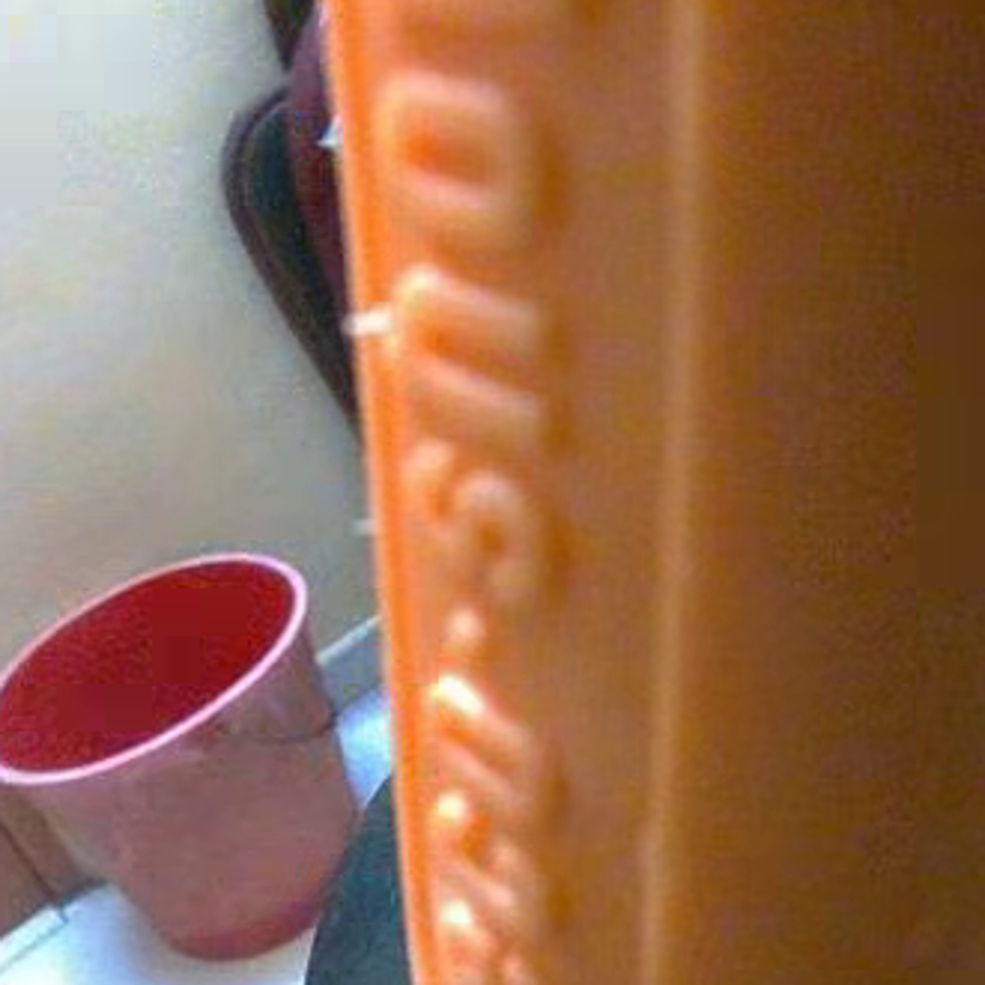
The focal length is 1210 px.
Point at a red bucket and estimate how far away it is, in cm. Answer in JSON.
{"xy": [180, 807], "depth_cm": 96.7}
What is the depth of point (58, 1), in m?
0.95
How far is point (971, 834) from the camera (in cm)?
5.6
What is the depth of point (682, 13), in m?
0.04
